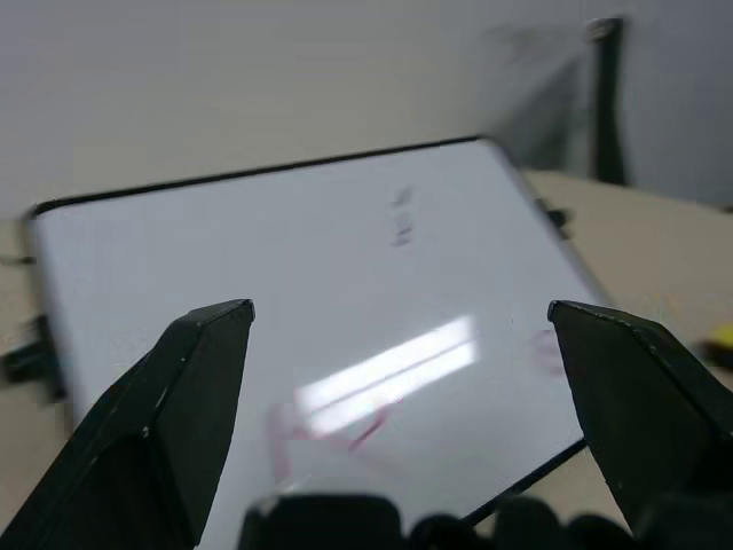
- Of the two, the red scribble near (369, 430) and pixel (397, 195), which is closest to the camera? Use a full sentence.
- Of the red scribble near (369, 430) and pixel (397, 195), the lower depth value goes to the red scribble near (369, 430).
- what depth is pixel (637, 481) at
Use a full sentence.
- Relative to the camera, pixel (637, 481) sits at a depth of 0.073 meters.
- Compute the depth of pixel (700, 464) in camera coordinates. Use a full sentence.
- Pixel (700, 464) sits 0.061 meters from the camera.
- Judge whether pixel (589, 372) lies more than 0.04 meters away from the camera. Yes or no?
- Yes
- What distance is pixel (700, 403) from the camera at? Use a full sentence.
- The range from the camera to pixel (700, 403) is 0.062 meters.
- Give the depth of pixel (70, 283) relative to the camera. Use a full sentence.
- Pixel (70, 283) is at a depth of 0.195 meters.
